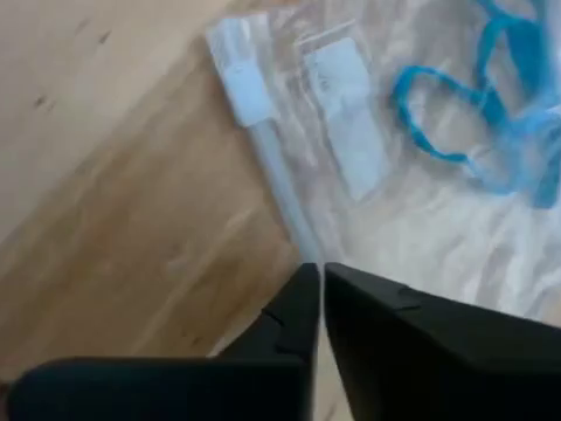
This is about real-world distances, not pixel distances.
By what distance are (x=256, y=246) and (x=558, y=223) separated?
0.178 metres

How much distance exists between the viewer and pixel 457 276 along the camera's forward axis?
0.500 ft

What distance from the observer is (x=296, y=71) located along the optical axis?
10.6 centimetres

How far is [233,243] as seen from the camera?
0.099m

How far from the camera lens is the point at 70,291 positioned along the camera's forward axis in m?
0.080

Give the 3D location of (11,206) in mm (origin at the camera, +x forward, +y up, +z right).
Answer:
(74, 1, -53)

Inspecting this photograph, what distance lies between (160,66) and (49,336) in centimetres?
6.3

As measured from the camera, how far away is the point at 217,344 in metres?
0.098

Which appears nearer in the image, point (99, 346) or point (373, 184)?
point (99, 346)

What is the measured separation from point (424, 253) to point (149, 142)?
0.104 metres

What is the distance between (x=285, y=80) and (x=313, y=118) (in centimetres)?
1.4

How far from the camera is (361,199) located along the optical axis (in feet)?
0.401

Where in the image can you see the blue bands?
(491,105)

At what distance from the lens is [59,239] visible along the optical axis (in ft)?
0.257

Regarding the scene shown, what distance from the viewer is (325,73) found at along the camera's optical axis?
112 mm

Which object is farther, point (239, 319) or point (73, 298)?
point (239, 319)

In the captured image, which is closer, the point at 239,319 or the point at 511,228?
the point at 239,319

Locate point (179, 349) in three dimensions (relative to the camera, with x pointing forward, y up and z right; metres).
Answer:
(0.093, -0.034, -0.025)
